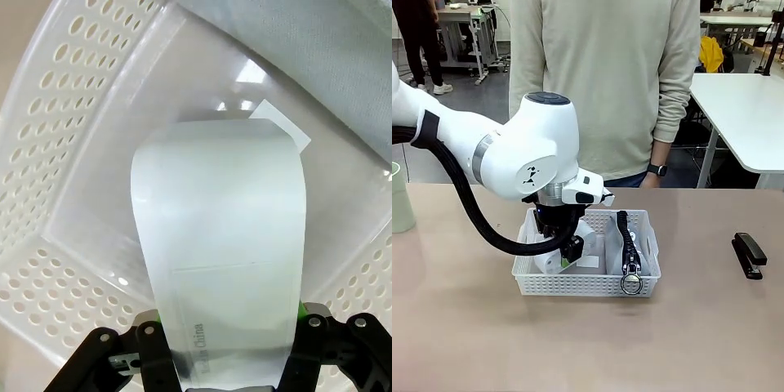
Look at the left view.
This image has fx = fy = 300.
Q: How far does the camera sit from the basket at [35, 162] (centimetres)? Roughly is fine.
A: about 14 cm
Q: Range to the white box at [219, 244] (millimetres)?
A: about 76 mm
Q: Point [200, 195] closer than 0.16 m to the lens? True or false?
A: true
